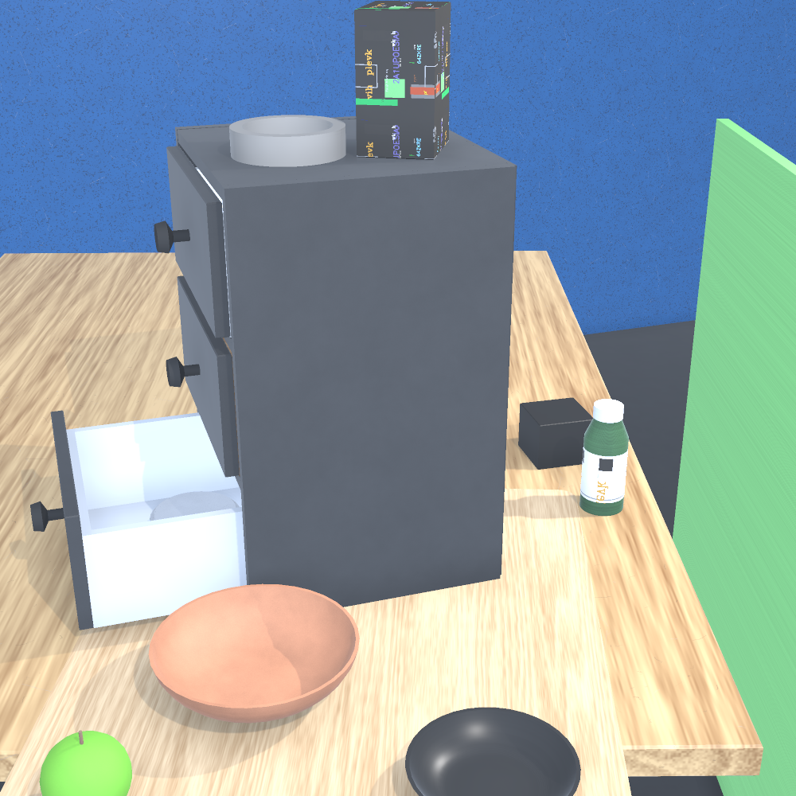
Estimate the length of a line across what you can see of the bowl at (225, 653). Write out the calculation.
Real span ≈ 16.3 cm
Edge pixels: (149, 653), (357, 653)
Apparent span = 357 - 149 = 208 px
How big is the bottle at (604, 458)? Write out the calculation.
Real span ≈ 12.1 cm
Edge pixels: (600, 515), (609, 399)
Apparent span = √((609 - 600)² + (515 - 399)²) = 116 px
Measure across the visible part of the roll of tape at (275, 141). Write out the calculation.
Real span ≈ 9.3 cm
Edge pixels: (230, 143), (345, 138)
Apparent span = √((345 - 230)² + (143 - 138)²) = 115 px
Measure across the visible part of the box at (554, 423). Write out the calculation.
Real span ≈ 7.9 cm
Edge pixels: (552, 399), (559, 466)
Apparent span = √((559 - 552)² + (466 - 399)²) = 67 px
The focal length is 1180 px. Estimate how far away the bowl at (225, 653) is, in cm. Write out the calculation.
Distance from the camera = focal length · real span / apparent span = 1180 · 16.3 / 208 = 92.5 cm
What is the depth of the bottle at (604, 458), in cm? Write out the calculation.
Distance from the camera = focal length · real span / apparent span = 1180 · 12.1 / 116 = 123.1 cm
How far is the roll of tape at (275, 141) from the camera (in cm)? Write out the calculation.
Distance from the camera = focal length · real span / apparent span = 1180 · 9.3 / 115 = 95.4 cm
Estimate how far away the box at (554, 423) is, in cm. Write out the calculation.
Distance from the camera = focal length · real span / apparent span = 1180 · 7.9 / 67 = 139.1 cm
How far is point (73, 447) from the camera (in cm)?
111.9
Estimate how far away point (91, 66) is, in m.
3.142
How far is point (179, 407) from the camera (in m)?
1.456
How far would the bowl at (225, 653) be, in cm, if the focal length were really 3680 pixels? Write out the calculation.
Distance from the camera = focal length · real span / apparent span = 3680 · 16.3 / 208 = 288.4 cm
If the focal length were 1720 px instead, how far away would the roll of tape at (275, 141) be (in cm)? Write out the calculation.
Distance from the camera = focal length · real span / apparent span = 1720 · 9.3 / 115 = 139.1 cm
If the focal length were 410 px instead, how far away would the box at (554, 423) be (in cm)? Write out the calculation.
Distance from the camera = focal length · real span / apparent span = 410 · 7.9 / 67 = 48.3 cm
